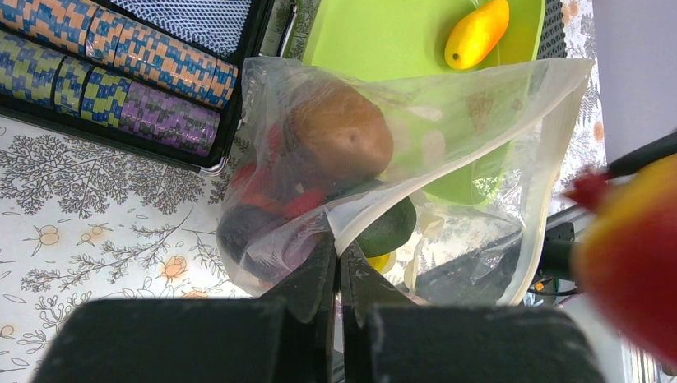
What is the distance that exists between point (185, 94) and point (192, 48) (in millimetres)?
36

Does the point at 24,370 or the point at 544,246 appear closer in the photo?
the point at 24,370

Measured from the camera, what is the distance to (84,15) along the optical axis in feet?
0.80

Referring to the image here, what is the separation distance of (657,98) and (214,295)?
0.83 m

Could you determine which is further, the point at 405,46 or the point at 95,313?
the point at 405,46

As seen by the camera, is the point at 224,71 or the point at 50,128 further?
the point at 224,71

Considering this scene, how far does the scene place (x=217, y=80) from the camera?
28.6 cm

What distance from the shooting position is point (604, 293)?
0.10 m

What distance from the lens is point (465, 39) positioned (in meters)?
0.43

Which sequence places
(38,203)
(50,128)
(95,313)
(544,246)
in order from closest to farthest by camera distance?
1. (95,313)
2. (50,128)
3. (38,203)
4. (544,246)

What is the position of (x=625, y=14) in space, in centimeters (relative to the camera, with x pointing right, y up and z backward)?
(54.4, 33.6, -66.0)

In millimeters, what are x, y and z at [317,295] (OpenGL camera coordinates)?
(-5, -24, -82)

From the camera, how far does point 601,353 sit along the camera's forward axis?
0.70m

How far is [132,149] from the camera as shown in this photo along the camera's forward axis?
0.878 feet

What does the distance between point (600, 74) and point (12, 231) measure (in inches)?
36.91

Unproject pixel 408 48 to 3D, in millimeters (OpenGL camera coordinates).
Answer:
(87, 178, -441)

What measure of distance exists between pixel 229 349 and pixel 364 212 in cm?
10.3

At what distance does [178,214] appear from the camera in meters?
0.32

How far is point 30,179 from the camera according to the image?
0.26 m

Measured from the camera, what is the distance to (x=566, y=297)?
633 mm

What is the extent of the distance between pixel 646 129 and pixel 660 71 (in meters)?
0.11

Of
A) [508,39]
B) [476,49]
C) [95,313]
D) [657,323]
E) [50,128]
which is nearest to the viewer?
[95,313]

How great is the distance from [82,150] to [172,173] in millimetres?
67
